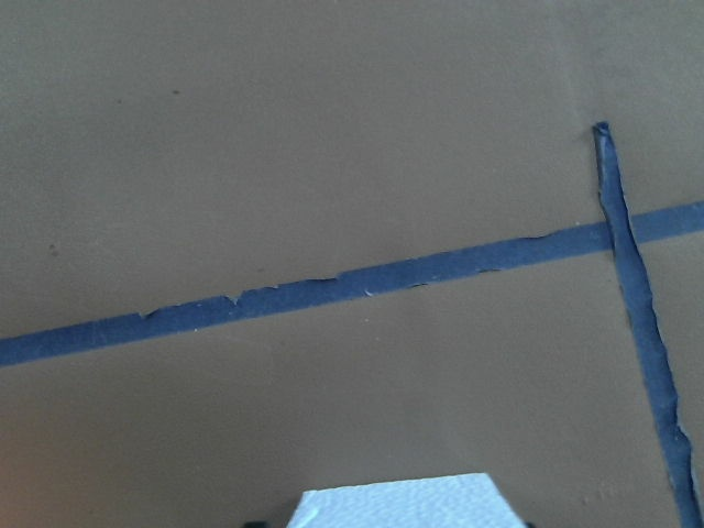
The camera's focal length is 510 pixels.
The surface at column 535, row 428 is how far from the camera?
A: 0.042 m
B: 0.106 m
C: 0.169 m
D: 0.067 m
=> C
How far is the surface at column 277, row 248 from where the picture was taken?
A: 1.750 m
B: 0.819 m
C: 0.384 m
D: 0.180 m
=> D
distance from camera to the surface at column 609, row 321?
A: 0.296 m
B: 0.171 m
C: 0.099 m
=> B
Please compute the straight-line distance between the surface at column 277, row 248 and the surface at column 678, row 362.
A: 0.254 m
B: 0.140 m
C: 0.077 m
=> B
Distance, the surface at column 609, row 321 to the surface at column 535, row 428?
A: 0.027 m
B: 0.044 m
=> B
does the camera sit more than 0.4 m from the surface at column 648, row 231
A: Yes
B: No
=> B
